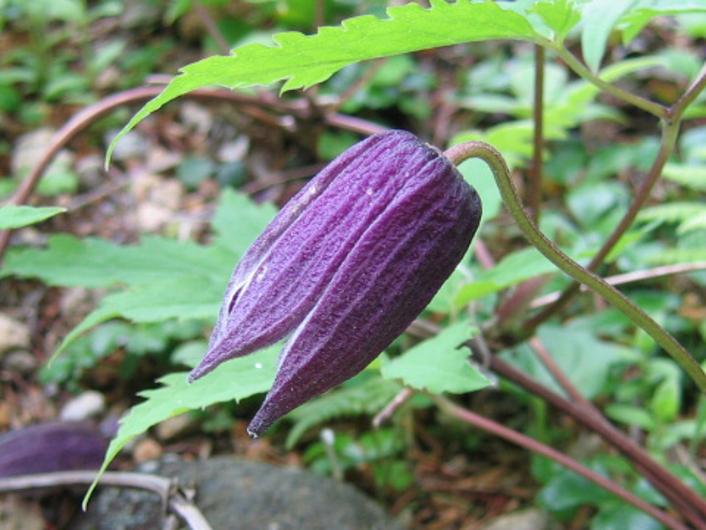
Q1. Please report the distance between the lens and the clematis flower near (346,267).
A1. 13.4cm

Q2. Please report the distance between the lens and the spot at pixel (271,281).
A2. 13.8cm

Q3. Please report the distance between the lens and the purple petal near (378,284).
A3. 13.4cm

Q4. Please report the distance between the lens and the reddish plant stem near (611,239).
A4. 18.2cm

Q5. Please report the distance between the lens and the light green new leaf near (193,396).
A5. 14.6cm

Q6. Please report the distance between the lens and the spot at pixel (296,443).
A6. 23.4cm

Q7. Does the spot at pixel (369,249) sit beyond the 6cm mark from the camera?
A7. Yes

